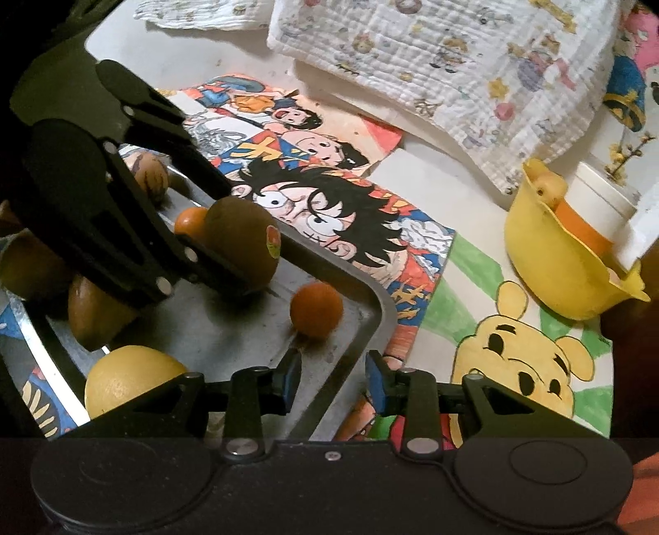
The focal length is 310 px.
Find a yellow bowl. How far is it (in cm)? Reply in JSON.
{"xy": [566, 275], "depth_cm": 23.6}
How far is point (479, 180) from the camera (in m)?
0.405
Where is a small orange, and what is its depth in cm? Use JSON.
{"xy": [316, 305], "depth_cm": 18.0}
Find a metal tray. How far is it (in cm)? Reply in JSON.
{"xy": [218, 337], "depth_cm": 18.3}
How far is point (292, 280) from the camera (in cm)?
22.6
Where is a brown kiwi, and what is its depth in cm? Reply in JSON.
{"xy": [241, 231], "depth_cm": 18.1}
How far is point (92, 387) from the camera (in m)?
0.095
